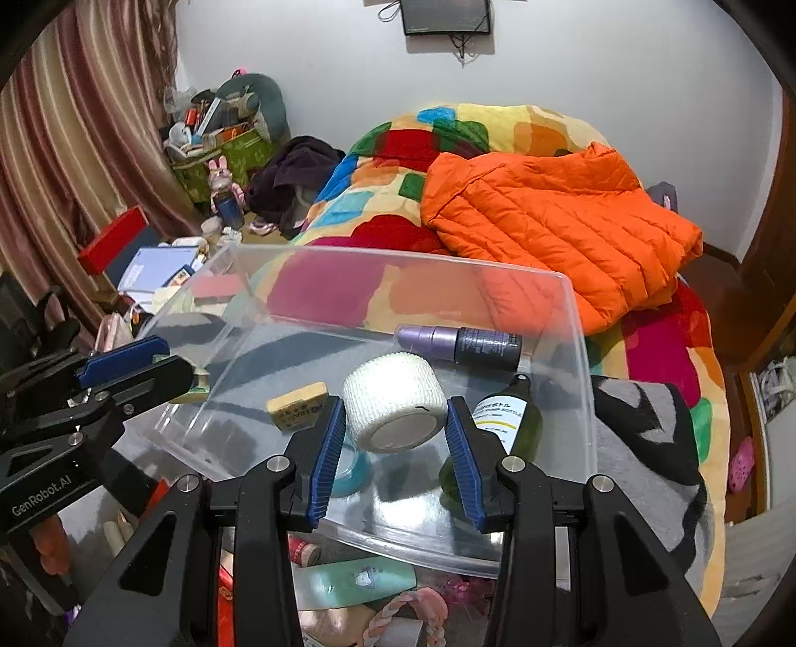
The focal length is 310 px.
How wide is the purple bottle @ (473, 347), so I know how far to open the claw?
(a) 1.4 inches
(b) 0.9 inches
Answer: (b) 0.9 inches
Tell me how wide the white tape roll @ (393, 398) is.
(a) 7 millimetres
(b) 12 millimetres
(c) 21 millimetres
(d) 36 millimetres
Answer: (d) 36 millimetres
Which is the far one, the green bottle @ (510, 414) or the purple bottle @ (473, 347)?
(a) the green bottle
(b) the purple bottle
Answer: (b) the purple bottle
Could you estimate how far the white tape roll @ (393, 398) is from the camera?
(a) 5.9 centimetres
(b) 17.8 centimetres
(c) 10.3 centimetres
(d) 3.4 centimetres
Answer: (c) 10.3 centimetres
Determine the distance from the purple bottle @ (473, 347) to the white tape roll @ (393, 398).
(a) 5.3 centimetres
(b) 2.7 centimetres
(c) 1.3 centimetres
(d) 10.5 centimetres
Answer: (d) 10.5 centimetres
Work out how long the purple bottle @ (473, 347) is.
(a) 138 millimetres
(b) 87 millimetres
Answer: (b) 87 millimetres
